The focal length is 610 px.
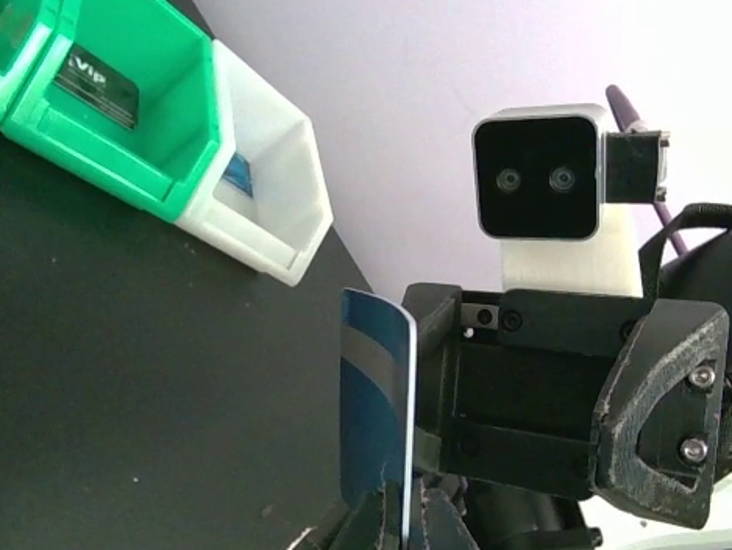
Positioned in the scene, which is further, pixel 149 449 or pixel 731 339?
pixel 149 449

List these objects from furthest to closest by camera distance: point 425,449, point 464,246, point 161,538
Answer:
point 464,246 → point 161,538 → point 425,449

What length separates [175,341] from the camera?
41.8cm

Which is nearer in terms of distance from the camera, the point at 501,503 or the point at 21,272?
the point at 21,272

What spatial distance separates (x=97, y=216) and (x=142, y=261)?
4.1cm

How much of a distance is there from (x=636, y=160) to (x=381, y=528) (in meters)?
0.158

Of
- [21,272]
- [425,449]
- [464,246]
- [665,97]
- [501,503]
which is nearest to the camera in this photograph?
[425,449]

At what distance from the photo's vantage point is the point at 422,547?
0.069 metres

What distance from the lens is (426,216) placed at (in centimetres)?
74.5

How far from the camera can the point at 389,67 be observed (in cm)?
73.9

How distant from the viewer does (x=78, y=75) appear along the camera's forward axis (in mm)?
485

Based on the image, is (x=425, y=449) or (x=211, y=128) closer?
(x=425, y=449)

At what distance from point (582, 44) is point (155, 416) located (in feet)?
1.852

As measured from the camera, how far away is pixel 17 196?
0.382 m

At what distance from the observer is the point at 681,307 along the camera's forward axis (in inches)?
6.59

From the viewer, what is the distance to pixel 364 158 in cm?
76.5

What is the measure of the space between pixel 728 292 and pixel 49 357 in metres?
0.336

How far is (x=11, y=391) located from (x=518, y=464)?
0.253 metres

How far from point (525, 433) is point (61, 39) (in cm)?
34.0

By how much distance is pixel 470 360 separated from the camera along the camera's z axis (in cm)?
21.4

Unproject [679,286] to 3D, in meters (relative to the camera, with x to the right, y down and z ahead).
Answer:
(0.135, 0.005, 0.254)

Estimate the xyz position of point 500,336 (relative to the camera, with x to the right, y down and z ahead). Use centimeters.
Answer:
(4.6, 2.1, 20.8)

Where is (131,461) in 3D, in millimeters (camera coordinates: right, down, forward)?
(-130, 104, 340)
